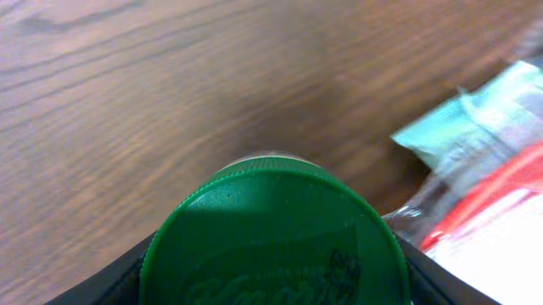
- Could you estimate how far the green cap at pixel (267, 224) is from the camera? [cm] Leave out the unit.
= 7.0
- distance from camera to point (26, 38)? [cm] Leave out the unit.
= 21.7
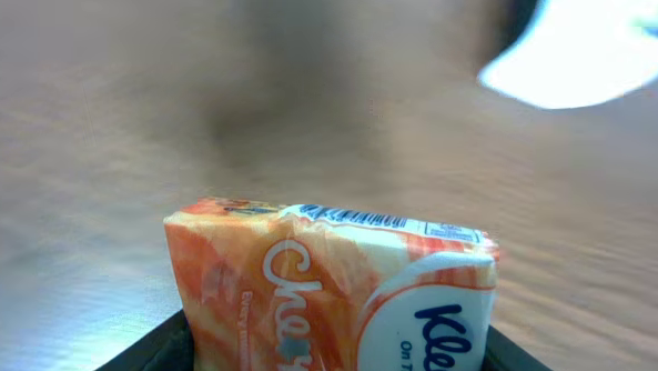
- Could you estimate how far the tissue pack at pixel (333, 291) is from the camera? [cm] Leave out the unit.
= 7.1
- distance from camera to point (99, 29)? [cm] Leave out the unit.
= 21.7
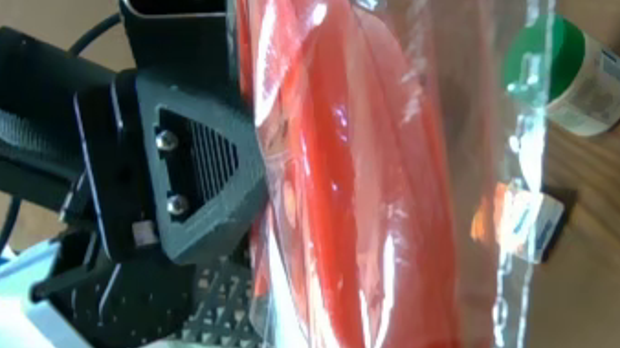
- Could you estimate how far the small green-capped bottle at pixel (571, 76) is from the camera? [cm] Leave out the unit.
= 40.9
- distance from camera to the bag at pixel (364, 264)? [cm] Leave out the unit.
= 7.0
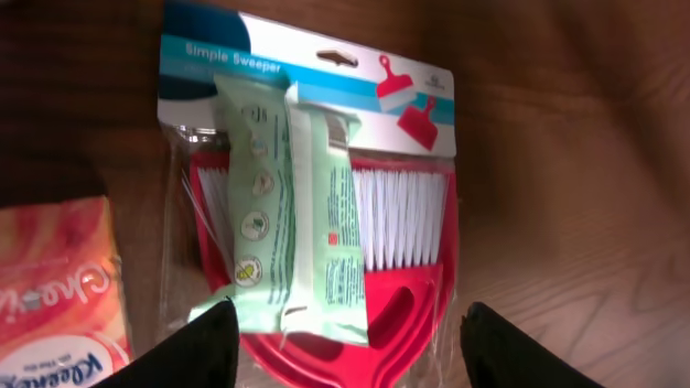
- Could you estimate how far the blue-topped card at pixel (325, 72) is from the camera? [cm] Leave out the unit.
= 22.3
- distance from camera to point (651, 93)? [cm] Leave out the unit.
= 40.1
